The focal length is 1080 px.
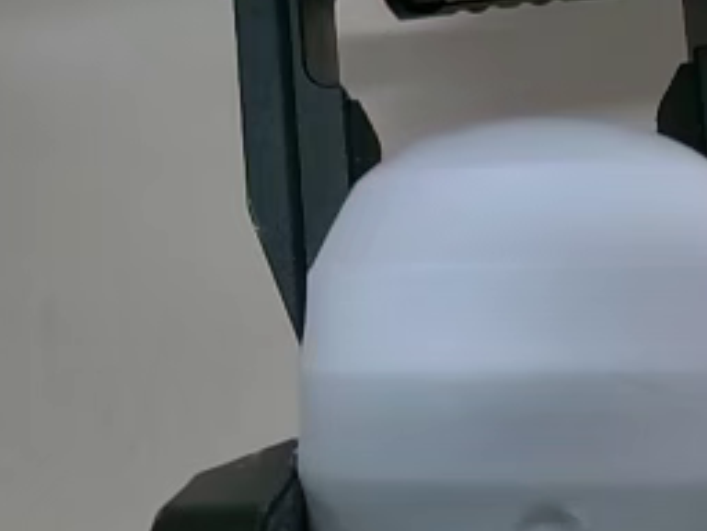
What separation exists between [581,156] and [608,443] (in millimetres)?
24

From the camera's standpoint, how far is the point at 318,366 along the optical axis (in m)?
0.087

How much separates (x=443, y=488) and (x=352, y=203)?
0.098ft

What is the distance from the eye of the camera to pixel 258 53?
0.446 ft

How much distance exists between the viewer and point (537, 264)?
0.081 m

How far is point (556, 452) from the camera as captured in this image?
7.6cm

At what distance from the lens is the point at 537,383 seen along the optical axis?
7.7 cm

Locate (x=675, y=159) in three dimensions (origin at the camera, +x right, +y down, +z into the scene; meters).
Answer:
(0.027, -0.009, 0.090)

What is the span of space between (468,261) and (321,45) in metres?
0.066

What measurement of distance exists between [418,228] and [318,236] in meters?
0.043

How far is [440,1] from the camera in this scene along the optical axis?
165mm

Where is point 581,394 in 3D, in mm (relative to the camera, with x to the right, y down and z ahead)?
(16, 9, 77)

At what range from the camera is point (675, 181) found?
0.284 ft

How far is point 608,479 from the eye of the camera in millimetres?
76

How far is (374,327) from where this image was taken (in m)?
0.083

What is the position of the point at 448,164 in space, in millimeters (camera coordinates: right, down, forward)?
(8, -8, 90)
